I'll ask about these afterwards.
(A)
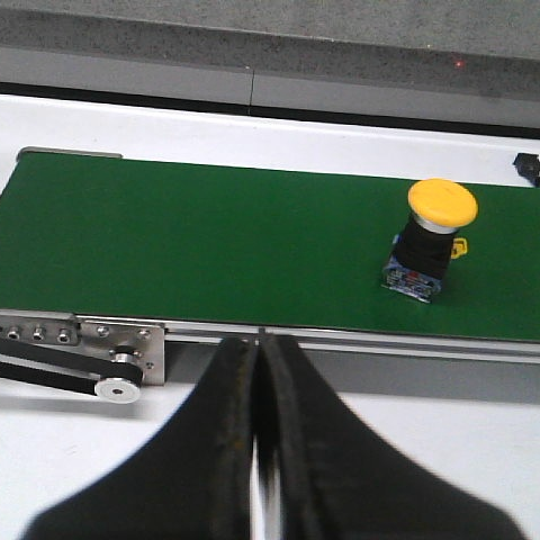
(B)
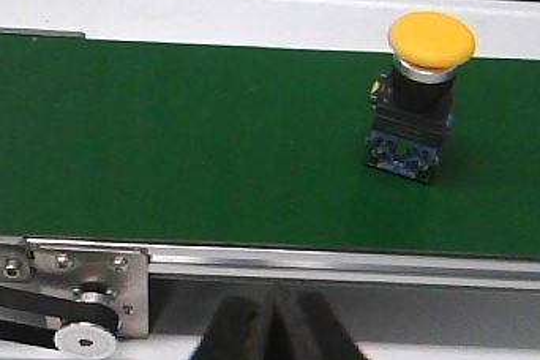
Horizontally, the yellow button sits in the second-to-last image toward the right.
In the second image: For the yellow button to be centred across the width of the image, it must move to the left.
